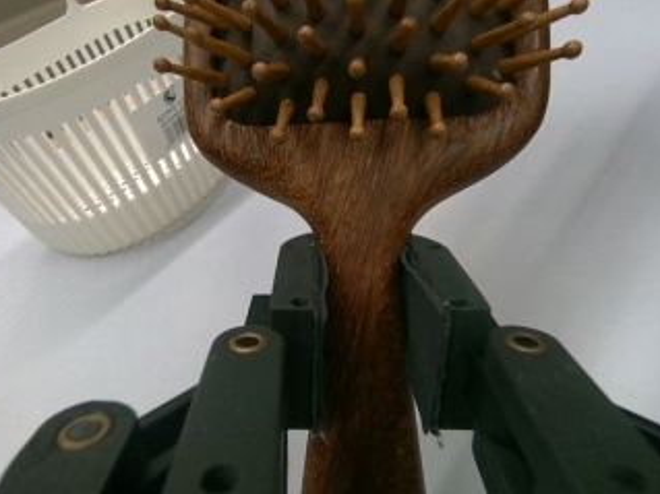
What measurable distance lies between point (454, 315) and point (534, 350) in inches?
0.45

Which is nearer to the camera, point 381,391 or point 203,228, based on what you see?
point 381,391

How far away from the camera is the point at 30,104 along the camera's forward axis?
193 mm

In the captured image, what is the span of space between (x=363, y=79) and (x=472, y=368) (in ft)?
0.161

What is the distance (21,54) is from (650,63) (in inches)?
15.09

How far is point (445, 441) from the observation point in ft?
0.488

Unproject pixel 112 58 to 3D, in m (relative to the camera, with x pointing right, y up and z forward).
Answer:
(-0.101, 0.087, 0.203)

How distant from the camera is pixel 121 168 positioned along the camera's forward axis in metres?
0.226

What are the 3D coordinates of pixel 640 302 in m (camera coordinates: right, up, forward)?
(0.116, -0.021, 0.170)

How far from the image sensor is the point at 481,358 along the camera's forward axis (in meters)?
0.068

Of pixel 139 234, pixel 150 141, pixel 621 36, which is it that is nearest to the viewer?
pixel 150 141

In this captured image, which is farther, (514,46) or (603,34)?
(603,34)

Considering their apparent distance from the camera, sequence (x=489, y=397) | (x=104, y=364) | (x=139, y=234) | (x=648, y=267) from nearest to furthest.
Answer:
(x=489, y=397)
(x=648, y=267)
(x=104, y=364)
(x=139, y=234)

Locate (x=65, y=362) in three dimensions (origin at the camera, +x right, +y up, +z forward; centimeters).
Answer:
(-12.7, -5.6, 21.0)

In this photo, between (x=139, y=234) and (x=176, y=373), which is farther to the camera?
(x=139, y=234)

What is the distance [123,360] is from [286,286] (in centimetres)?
16.5

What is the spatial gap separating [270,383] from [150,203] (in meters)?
0.217

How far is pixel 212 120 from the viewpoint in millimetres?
78

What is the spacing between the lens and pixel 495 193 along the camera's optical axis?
22.8 cm

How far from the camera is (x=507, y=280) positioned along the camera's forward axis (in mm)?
190

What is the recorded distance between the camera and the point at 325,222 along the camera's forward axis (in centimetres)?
7.9

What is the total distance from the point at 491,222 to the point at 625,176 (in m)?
0.068

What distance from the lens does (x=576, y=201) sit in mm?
213
